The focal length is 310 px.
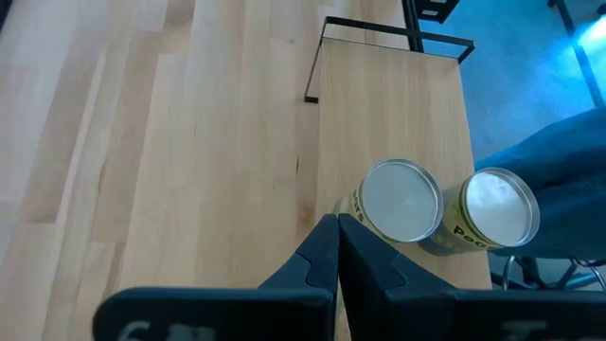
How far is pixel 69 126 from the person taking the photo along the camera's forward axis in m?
0.459

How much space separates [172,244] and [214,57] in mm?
328

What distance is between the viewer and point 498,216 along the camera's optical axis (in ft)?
0.833

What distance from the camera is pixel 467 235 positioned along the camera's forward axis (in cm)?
26.0

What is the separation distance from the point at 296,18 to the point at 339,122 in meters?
0.344

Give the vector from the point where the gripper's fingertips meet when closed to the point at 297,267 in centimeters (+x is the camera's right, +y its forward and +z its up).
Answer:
(-1.2, -4.3, -0.1)

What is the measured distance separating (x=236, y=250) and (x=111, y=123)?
0.277 meters

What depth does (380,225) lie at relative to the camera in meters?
0.235

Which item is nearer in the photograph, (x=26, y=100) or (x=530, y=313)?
(x=530, y=313)

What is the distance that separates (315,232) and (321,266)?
21mm

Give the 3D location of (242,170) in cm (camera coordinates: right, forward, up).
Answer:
(-9.9, 48.1, 0.6)

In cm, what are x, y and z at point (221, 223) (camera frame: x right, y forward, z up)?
(-12.4, 44.9, -7.3)

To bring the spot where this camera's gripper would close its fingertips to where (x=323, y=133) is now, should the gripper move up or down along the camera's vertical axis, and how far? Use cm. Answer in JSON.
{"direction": "up", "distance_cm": 6.6}

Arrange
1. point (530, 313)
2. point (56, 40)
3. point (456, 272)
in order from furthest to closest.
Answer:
1. point (56, 40)
2. point (456, 272)
3. point (530, 313)

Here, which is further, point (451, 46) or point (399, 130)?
point (451, 46)

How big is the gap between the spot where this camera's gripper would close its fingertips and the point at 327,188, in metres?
0.230

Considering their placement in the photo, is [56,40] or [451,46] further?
[56,40]

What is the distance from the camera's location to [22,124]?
17.65 inches

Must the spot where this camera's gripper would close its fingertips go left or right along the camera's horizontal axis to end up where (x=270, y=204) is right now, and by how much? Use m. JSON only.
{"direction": "left", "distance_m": 0.064}

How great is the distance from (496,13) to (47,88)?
2363 millimetres

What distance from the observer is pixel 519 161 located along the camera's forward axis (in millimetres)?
851

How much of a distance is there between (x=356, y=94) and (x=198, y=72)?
29.6 centimetres

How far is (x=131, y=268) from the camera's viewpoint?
0.410m

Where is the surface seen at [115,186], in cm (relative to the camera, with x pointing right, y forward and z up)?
(-27.6, 44.2, -1.8)

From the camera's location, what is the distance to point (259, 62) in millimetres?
553

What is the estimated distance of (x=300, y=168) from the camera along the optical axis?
49.8cm

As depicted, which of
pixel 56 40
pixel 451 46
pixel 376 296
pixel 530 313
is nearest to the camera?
pixel 530 313
